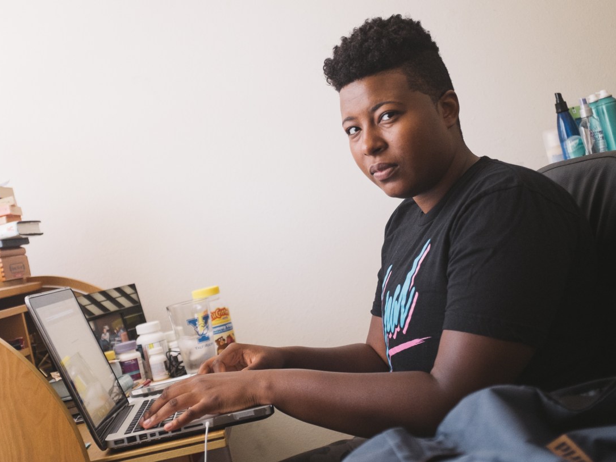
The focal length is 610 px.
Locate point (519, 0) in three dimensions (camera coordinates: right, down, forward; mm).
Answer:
(719, -784, 2075)

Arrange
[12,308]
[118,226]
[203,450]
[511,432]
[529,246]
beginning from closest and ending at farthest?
[511,432] < [529,246] < [203,450] < [12,308] < [118,226]

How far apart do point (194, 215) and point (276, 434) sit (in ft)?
2.50

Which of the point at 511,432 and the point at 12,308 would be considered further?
the point at 12,308

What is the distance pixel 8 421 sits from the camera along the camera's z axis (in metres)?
1.02

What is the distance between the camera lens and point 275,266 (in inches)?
79.6

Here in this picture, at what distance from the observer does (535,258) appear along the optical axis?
0.81 m

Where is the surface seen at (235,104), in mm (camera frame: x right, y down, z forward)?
(-238, -414, 2022)

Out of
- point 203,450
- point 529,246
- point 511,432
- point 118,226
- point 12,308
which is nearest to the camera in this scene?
point 511,432

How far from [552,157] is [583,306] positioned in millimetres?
1238

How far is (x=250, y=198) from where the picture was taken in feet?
6.64

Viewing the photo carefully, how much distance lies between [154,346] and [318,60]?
41.6 inches

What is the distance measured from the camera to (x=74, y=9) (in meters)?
1.99

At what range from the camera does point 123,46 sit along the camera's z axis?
200 cm

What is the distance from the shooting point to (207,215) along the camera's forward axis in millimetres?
2016

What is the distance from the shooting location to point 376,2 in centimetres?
204

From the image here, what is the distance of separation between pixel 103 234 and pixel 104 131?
1.10 feet

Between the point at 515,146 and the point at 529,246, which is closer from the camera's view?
the point at 529,246

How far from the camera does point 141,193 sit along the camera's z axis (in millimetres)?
2011

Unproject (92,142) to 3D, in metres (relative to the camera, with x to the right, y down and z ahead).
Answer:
(-0.70, -0.29, 2.00)

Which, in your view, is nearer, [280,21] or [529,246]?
[529,246]

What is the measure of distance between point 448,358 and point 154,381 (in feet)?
3.14

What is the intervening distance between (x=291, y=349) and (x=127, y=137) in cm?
107
